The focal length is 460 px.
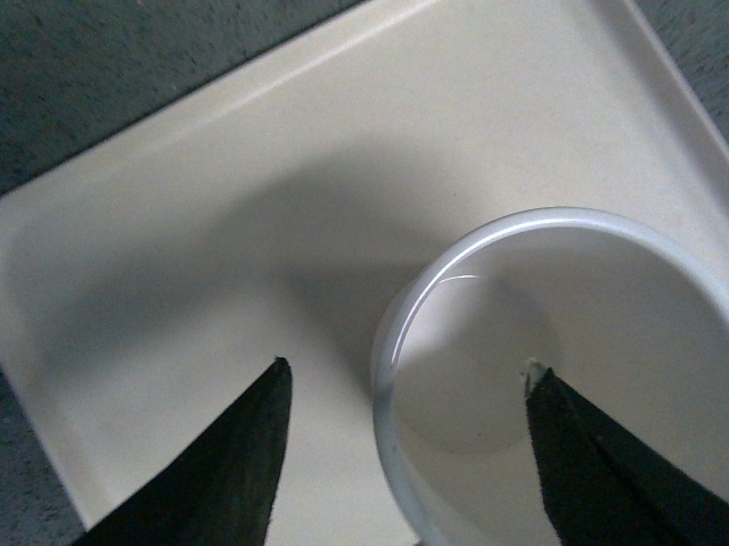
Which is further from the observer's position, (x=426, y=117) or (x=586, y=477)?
(x=426, y=117)

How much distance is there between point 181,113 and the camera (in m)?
0.193

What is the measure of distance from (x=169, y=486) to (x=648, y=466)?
0.229 feet

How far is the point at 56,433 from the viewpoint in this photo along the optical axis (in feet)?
0.572

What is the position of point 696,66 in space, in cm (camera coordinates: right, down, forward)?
(14.6, -9.4, 19.7)

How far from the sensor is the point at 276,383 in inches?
3.61

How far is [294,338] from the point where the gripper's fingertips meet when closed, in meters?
0.090

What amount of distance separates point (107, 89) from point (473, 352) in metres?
0.188

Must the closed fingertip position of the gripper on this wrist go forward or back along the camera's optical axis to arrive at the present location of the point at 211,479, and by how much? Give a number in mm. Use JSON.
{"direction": "back", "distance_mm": 36}

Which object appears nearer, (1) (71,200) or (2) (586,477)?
(2) (586,477)

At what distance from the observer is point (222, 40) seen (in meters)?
0.195

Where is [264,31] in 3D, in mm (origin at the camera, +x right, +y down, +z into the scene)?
(-43, -109, 198)

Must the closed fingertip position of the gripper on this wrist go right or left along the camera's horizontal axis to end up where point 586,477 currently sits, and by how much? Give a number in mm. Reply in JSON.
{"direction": "right", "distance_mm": 29}

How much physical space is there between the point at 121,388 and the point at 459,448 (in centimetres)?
13.5

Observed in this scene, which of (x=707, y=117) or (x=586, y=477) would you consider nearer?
(x=586, y=477)

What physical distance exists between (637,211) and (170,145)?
0.202 meters

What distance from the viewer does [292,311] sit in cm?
18.5

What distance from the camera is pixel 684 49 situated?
0.649 feet

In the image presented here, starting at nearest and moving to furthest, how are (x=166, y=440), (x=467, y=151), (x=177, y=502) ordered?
(x=177, y=502), (x=166, y=440), (x=467, y=151)

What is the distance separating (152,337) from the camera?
0.182 meters

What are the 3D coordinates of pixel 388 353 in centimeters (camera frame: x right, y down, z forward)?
(0.5, 1.5, 9.5)

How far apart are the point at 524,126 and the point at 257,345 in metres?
0.148

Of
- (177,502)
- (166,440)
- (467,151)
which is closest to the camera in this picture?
(177,502)

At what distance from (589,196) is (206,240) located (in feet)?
0.538

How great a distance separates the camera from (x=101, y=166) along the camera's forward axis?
188 millimetres

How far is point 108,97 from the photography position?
189 mm

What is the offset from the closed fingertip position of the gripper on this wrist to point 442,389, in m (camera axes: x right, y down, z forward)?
(0.022, 0.022, 0.079)
